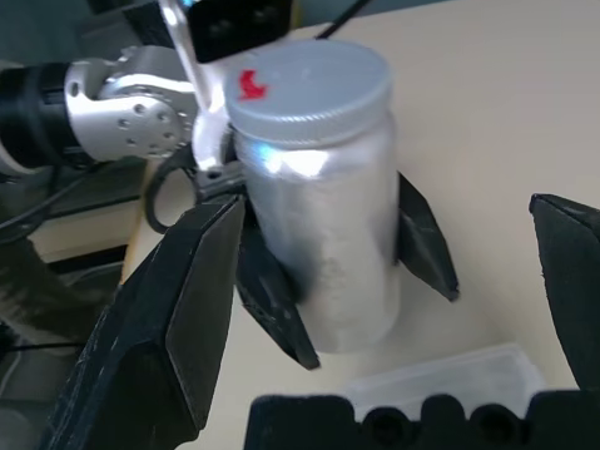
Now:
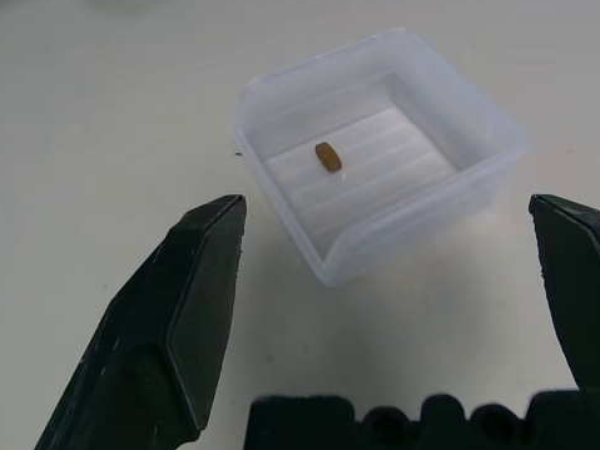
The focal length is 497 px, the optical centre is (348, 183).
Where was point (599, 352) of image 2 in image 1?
on the gripper
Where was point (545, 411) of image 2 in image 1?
on the gripper
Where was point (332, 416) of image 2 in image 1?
on the gripper
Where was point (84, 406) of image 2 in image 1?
on the gripper
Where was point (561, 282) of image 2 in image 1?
on the gripper
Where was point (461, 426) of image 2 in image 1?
on the gripper
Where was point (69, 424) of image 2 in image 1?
on the gripper
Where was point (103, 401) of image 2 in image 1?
on the gripper
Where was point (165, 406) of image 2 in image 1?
on the gripper
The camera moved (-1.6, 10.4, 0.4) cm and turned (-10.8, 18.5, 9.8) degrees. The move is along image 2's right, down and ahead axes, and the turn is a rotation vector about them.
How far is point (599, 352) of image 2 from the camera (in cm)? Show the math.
In image 1: it moves with the camera, so can't triangulate
Depth by eye ≈ 8.8 cm
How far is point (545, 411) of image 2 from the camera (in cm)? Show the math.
In image 1: it moves with the camera, so can't triangulate
Depth by eye ≈ 6.0 cm
